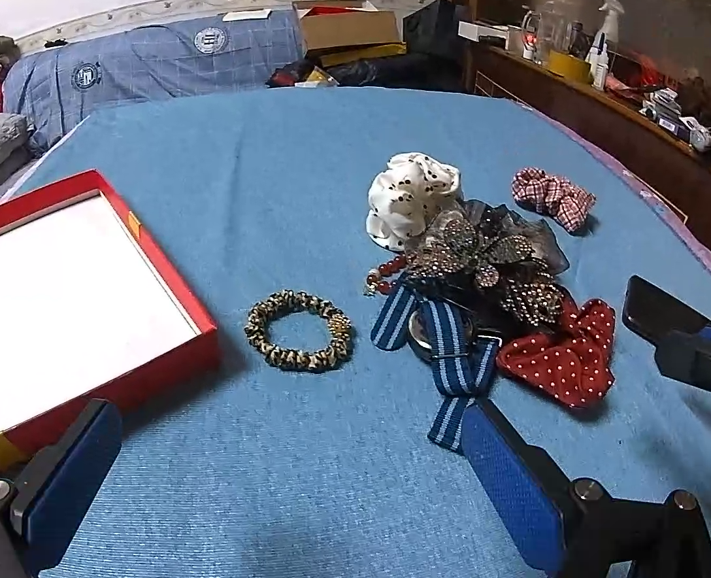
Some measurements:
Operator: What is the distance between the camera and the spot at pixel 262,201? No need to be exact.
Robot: 353 mm
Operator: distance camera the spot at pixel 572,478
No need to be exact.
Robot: 178 mm
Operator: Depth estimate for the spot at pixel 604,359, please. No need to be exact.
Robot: 206 mm
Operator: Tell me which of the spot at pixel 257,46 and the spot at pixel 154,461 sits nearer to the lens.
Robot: the spot at pixel 154,461
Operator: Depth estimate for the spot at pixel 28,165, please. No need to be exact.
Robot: 1237 mm
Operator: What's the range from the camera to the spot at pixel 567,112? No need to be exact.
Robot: 793 mm
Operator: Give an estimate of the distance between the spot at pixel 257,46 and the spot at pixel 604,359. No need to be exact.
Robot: 1655 mm
